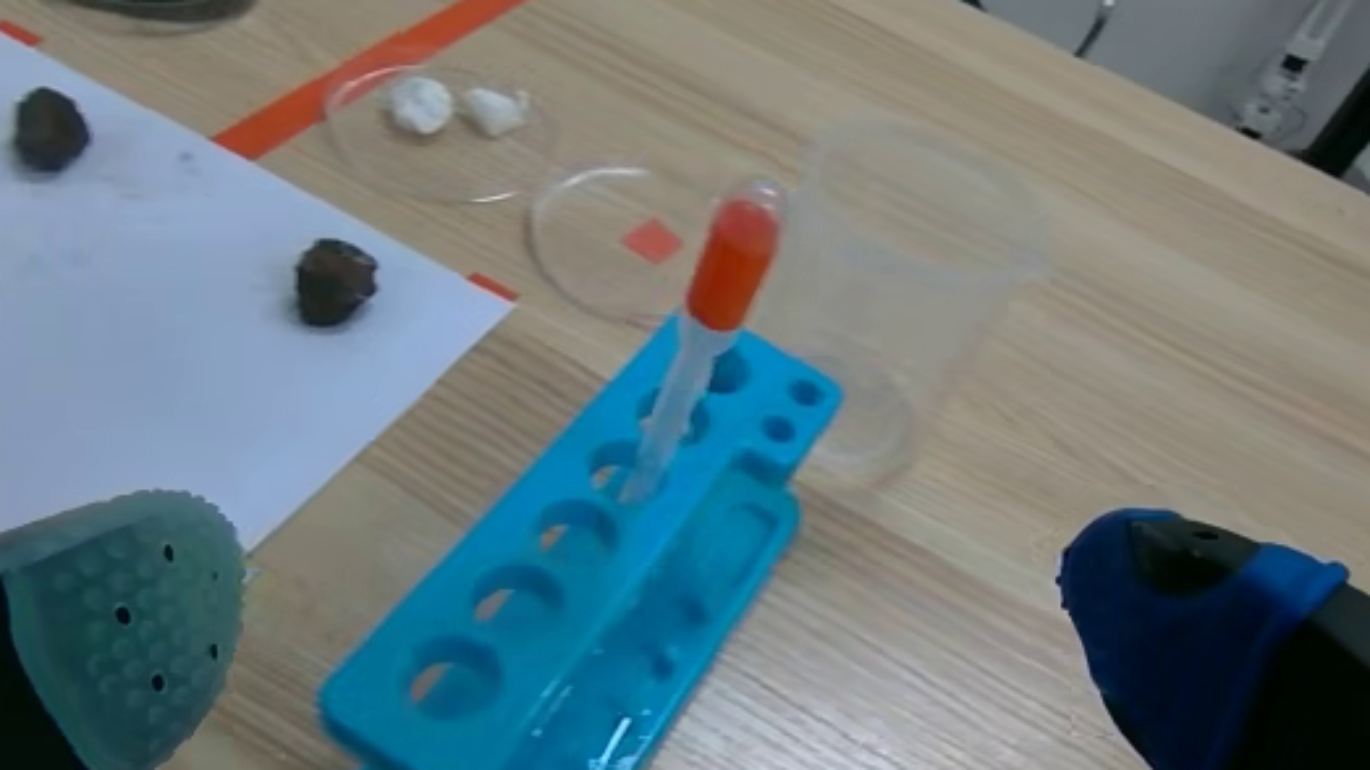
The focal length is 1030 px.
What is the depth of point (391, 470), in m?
0.312
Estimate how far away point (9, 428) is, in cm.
28.8
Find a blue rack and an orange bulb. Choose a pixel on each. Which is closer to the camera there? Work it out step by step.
Blue rack: at (512, 697), depth ≈ 19.9 cm
Orange bulb: at (745, 237), depth ≈ 17.1 cm
Depths: 17.1 < 19.9
Answer: orange bulb
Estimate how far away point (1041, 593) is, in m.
0.347
